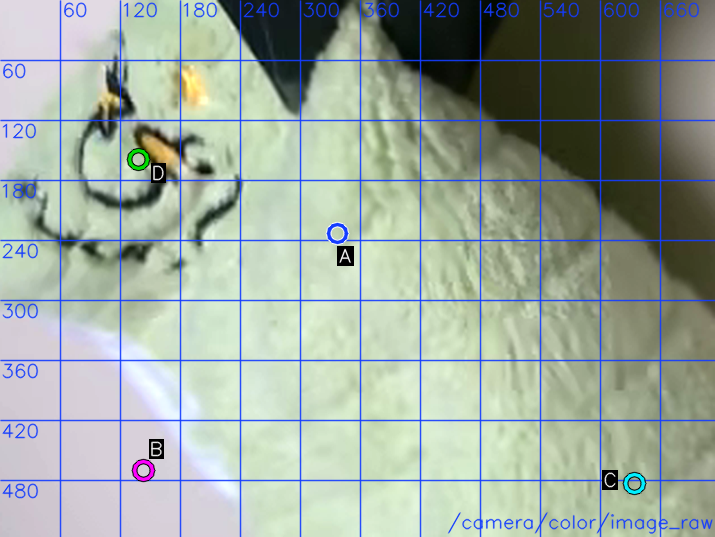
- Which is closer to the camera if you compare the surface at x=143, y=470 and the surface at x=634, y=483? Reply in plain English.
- Of the surface at x=143, y=470 and the surface at x=634, y=483, the one in front from the camera's view is the surface at x=634, y=483.
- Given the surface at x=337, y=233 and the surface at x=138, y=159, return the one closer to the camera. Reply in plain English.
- Of the surface at x=138, y=159 and the surface at x=337, y=233, the one nearer the lens is the surface at x=337, y=233.
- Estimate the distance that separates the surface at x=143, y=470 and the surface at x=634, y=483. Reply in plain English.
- A straight line from the surface at x=143, y=470 to the surface at x=634, y=483 would be 30.6 cm long.
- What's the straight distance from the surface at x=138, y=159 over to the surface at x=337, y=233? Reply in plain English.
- The surface at x=138, y=159 and the surface at x=337, y=233 are 6.1 cm apart.
